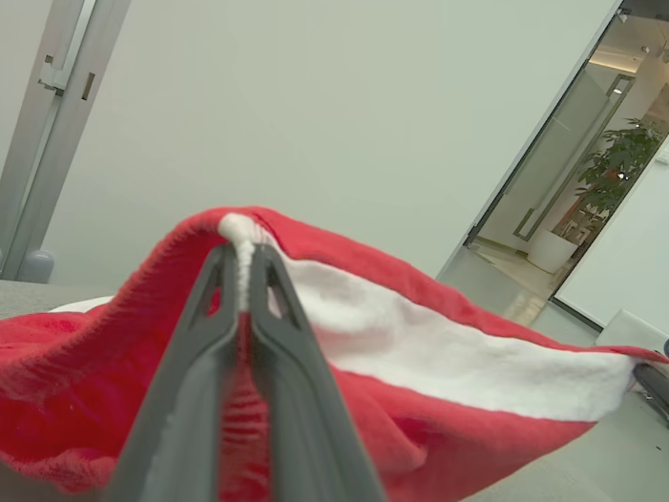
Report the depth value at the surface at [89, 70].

About 51.7 centimetres.

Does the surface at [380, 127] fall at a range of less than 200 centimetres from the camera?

Yep.

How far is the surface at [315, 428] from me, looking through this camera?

About 6.5 centimetres.

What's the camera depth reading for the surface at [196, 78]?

About 61.1 centimetres.

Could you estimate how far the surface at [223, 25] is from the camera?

About 59.9 centimetres.

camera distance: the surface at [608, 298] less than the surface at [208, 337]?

Nope.

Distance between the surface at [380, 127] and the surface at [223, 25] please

About 37.4 centimetres.

